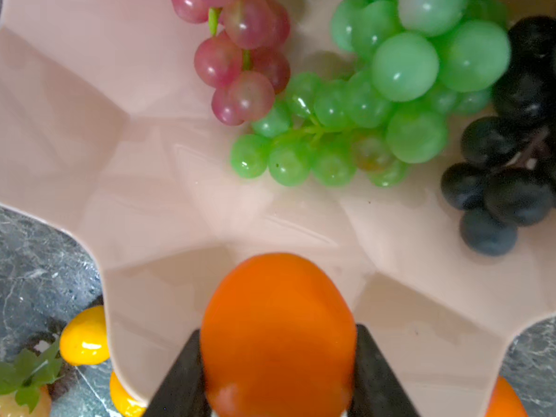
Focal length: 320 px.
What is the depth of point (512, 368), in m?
0.171
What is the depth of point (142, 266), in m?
0.124
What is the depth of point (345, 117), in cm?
12.0
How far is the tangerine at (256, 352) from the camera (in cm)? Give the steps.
True span ≈ 3.8 cm
Edges: (202, 359), (355, 341)
Span in pixels = √((355 - 202)² + (359 - 341)²) = 154 px
Distance = focal length × true span / span in pixels = 320 × 3.8 / 154 = 7.9 cm
